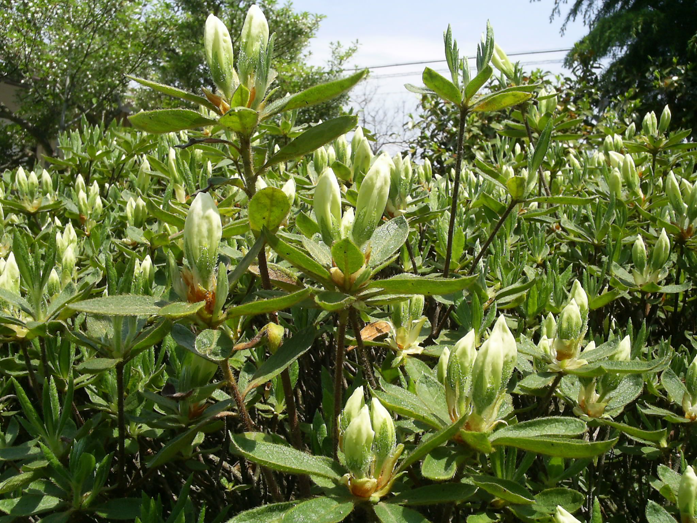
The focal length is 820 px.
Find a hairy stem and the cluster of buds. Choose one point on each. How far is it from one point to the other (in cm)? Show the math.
Hairy stem: pixel (455, 191), depth ≈ 35.4 cm
Cluster of buds: pixel (202, 260), depth ≈ 25.2 cm
Offset in the image plane ≈ 9.6 cm
Depth offset = 35.4 − 25.2 = 10.2 cm
Distance = √(offset in the image plane² + depth offset²) = √(9.6² + 10.2²) = 14.0 cm
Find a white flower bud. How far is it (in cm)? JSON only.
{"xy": [220, 55], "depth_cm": 27.7}
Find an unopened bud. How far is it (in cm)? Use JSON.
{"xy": [493, 369], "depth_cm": 24.9}
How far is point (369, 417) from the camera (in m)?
0.247
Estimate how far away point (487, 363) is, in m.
0.249
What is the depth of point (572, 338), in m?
0.304
